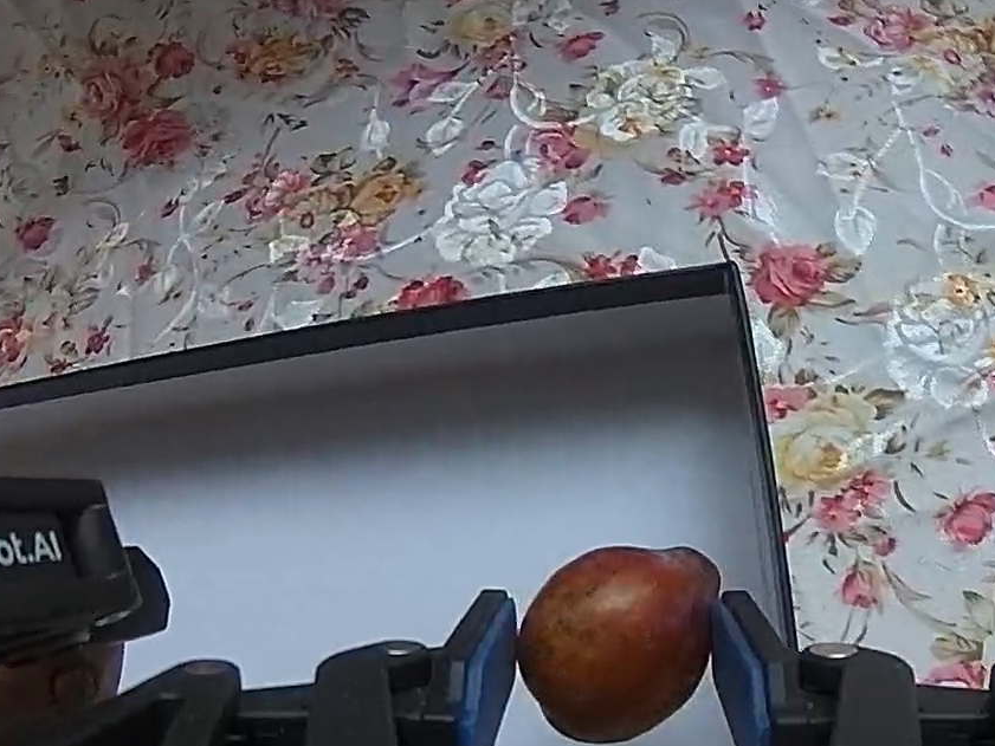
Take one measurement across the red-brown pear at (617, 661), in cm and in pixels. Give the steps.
Real size: about 2.9 cm
Edge pixels: (615, 743), (620, 547)
Size in the image = sqrt((620 - 615)^2 + (743 - 547)^2) = 196 px
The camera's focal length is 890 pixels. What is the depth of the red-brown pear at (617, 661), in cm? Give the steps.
Depth = focal length * real size / size in the image = 890 * 2.9 / 196 = 13.2 cm
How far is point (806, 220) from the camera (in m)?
0.261
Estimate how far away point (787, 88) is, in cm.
28.3
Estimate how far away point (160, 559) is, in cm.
24.5
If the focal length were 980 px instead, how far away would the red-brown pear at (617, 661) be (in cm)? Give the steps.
Depth = focal length * real size / size in the image = 980 * 2.9 / 196 = 14.5 cm
